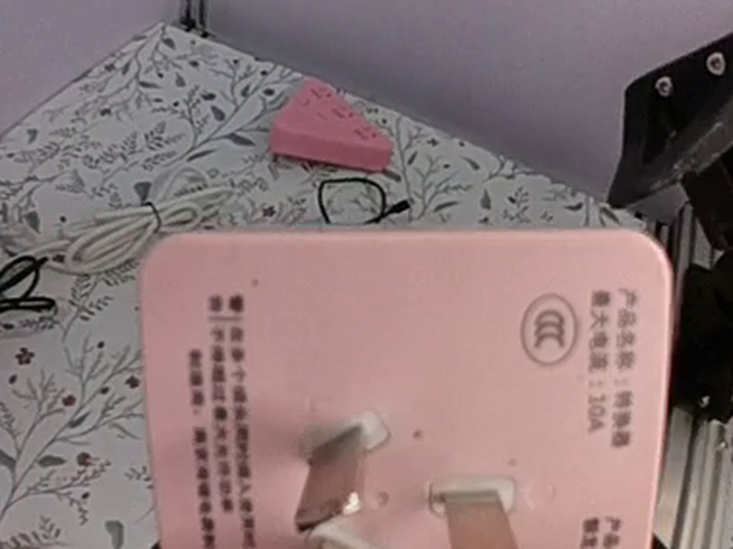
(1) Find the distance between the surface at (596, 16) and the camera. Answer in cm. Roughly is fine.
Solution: It's about 66cm away.
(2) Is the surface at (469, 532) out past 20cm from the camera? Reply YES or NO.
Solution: NO
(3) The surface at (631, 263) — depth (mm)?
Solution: Roughly 68mm.
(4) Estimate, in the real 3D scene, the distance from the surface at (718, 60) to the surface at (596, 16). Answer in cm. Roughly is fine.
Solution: I get 55cm.
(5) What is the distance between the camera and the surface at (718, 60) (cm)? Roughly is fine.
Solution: It's 17cm away.
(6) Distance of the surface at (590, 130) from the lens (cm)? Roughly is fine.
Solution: Looks like 76cm.
